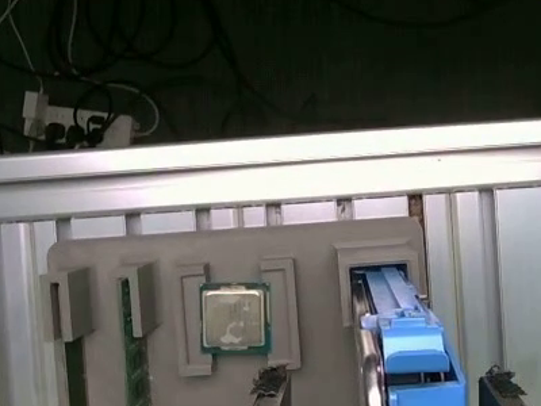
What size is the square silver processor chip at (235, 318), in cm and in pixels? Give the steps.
Physical size ≈ 3.5 cm
Edge pixels: (235, 284), (235, 351)
Apparent size = 351 - 284 = 67 px
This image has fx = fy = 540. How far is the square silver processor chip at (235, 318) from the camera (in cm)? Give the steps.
Distance from the camera = focal length · physical size / apparent size = 540 · 3.5 / 67 = 28.2 cm
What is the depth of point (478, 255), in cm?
29.9
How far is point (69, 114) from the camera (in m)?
1.095
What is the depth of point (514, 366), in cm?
29.9
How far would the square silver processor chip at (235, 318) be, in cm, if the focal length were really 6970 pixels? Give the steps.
Distance from the camera = focal length · physical size / apparent size = 6970 · 3.5 / 67 = 364.1 cm
